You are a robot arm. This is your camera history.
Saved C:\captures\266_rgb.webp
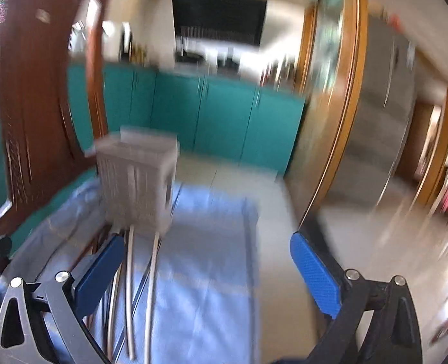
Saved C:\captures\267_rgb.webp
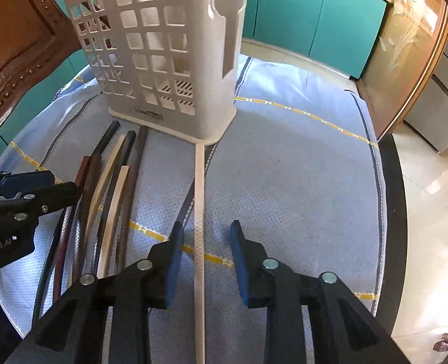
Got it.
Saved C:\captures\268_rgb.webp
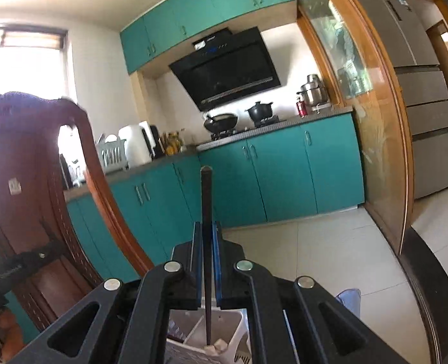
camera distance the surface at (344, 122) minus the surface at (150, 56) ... -32.3 centimetres
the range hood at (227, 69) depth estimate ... 169.5 centimetres
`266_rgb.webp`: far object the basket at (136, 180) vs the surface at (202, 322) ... the basket at (136, 180)
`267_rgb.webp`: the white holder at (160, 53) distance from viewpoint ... 10.8 centimetres
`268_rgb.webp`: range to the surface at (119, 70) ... 161.1 centimetres
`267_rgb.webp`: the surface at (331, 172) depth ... 16.9 centimetres
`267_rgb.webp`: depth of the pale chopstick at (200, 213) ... 14.4 centimetres
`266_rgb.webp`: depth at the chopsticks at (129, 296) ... 23.5 centimetres
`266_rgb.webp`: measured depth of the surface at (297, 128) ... 166.1 centimetres
